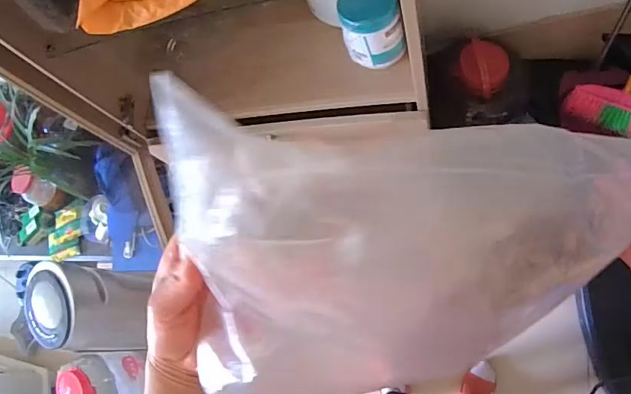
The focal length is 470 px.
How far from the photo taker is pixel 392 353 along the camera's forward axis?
36.3 cm

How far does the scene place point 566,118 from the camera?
127.2 cm

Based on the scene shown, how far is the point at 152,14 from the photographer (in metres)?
0.537

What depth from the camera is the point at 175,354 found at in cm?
31.3

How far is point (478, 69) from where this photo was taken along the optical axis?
1.117 metres

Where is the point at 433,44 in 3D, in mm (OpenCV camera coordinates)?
(309, -414, 1184)

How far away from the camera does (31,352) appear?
188.8 centimetres

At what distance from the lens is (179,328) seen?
29.1cm

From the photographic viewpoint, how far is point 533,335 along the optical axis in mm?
1366

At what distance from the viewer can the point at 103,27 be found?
1.778ft
